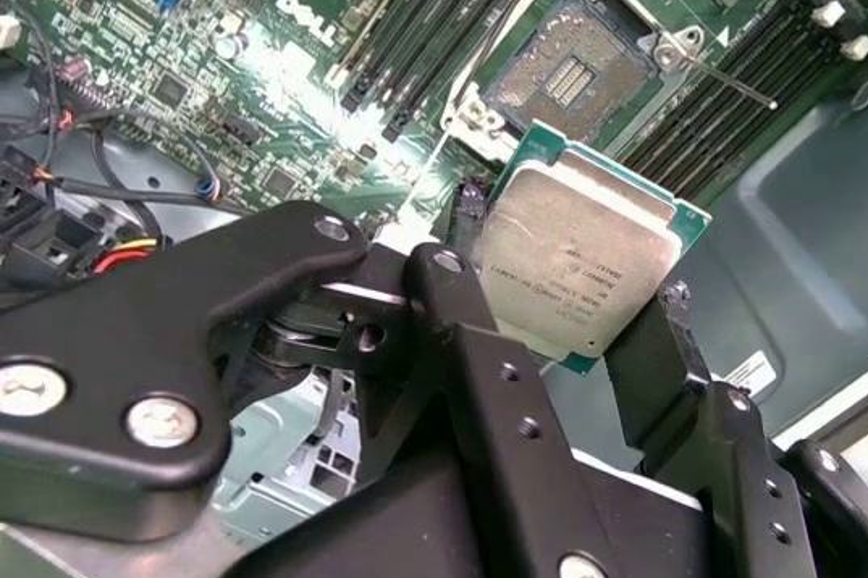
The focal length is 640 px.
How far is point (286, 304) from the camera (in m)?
0.097
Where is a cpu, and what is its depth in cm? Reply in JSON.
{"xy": [582, 259], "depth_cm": 14.5}
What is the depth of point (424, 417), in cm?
9.4
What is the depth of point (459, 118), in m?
0.276
